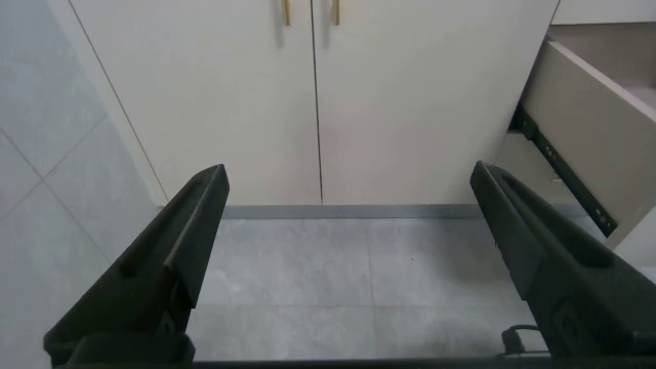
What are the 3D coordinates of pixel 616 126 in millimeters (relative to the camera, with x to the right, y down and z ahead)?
(413, -89, 474)

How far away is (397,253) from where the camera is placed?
3.098ft

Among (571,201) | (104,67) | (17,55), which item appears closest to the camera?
(17,55)

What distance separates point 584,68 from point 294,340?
0.771 meters

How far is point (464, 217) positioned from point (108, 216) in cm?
94.0

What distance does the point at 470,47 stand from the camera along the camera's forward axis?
0.622 metres

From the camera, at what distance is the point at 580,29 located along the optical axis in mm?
636

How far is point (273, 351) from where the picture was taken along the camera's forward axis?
0.765m

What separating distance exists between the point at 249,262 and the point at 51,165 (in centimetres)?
50.4

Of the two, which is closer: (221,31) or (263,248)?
(221,31)

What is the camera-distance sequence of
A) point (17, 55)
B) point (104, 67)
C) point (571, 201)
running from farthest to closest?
point (571, 201) > point (104, 67) > point (17, 55)

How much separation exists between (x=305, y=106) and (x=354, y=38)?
0.551 feet

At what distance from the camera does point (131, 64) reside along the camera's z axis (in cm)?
64.8

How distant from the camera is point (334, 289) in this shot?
0.873 meters

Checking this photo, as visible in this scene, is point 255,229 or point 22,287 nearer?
point 22,287

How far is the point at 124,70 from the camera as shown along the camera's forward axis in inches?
25.85

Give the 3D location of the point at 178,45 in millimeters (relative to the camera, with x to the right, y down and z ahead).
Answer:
(-272, -266, 624)

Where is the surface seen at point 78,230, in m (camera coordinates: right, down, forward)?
(-0.472, 0.078, 0.643)

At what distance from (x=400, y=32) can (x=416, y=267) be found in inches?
23.16

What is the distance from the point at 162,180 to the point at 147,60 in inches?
12.49

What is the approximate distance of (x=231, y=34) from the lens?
1.997ft

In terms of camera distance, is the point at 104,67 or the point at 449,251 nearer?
the point at 104,67

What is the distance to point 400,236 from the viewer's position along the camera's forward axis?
98.5 cm
